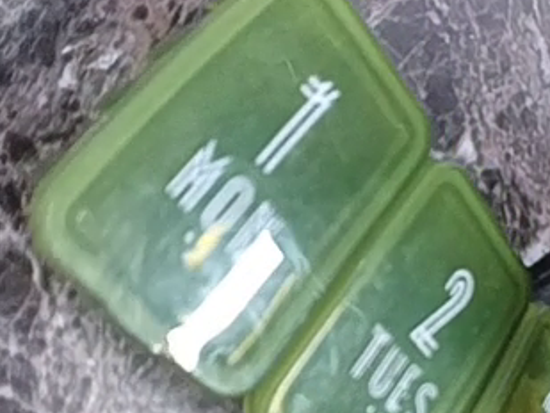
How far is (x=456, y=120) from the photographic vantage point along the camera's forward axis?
0.363 ft

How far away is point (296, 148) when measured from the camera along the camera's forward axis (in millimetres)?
62

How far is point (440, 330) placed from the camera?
7.3 centimetres

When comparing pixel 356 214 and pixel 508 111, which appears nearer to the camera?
pixel 356 214

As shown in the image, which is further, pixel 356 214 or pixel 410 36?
pixel 410 36

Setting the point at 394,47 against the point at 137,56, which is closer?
the point at 137,56

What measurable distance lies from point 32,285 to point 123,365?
1.6 cm

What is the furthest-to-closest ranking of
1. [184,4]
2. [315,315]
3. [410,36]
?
[410,36] > [184,4] > [315,315]

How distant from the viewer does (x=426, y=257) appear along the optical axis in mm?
71

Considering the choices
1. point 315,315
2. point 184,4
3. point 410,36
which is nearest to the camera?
point 315,315

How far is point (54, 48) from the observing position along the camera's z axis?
0.244 feet

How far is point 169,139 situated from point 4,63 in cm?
3.2

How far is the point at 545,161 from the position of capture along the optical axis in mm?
125

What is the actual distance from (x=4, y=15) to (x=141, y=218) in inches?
1.53

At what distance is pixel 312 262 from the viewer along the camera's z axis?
0.06 meters

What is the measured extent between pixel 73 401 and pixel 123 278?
30mm

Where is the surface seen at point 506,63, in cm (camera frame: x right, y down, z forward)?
(4.8, -3.1, 12.0)

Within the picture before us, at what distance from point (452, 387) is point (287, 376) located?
1.01 inches

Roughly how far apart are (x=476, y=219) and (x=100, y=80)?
5.2 cm

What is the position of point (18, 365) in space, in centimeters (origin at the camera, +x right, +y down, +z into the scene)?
(-3.2, 1.9, 7.0)

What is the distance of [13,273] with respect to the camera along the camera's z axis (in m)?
0.07

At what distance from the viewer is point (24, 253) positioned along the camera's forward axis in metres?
0.07

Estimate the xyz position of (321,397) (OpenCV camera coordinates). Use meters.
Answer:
(0.005, 0.020, 0.063)
